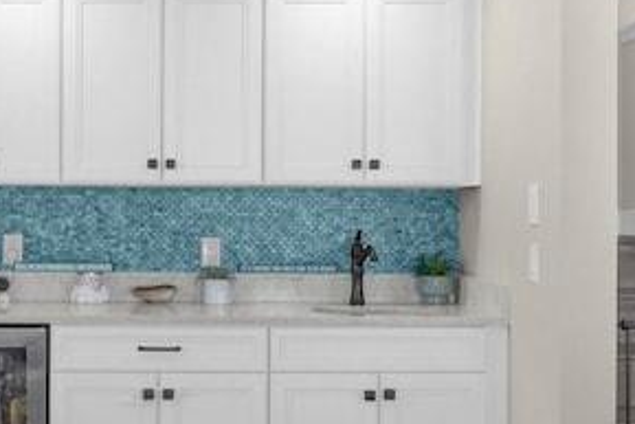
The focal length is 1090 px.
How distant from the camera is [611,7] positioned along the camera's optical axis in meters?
3.53

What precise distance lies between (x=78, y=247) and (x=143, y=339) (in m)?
0.77

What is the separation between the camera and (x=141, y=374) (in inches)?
151

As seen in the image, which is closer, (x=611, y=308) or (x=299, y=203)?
(x=611, y=308)

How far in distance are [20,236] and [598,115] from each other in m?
2.29

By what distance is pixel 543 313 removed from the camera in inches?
142

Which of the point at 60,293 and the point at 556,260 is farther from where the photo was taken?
the point at 60,293

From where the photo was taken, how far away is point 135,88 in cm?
417

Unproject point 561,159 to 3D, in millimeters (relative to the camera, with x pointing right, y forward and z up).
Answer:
(747, 3499, 163)

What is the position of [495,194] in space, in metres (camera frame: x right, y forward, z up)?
(0.64, 4.11, 0.06)

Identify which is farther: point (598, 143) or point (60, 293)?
point (60, 293)

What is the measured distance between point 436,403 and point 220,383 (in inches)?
30.2

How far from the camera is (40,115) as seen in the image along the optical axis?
163 inches

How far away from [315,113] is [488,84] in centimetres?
66

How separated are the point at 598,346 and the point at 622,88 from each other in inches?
90.3

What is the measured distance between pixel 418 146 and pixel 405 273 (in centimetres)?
58

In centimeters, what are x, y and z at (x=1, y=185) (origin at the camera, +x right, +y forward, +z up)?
(-127, 425, 11)

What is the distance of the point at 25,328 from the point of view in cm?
379

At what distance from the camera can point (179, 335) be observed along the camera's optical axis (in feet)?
12.6

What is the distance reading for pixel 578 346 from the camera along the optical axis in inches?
139

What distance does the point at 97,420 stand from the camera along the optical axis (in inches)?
150
